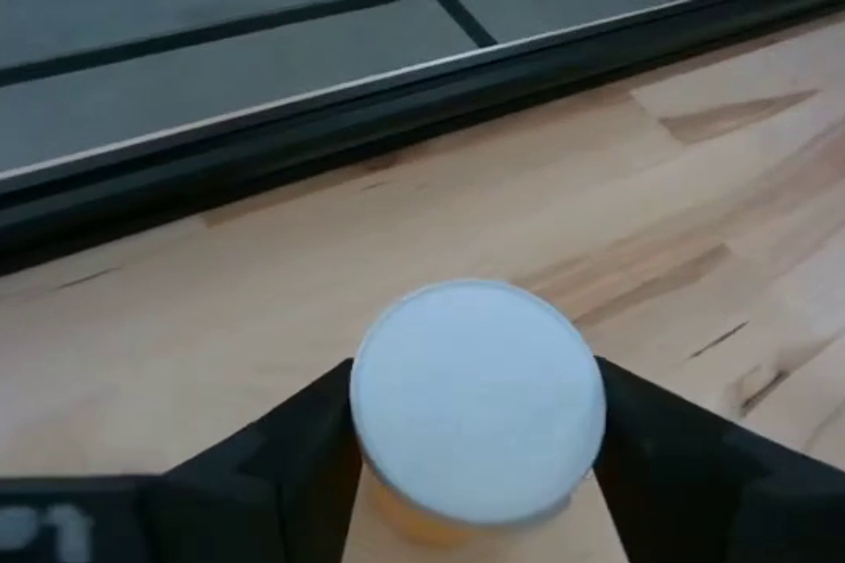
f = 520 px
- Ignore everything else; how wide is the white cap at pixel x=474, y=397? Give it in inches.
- 1.7 in
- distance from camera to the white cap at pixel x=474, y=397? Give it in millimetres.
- 86 mm
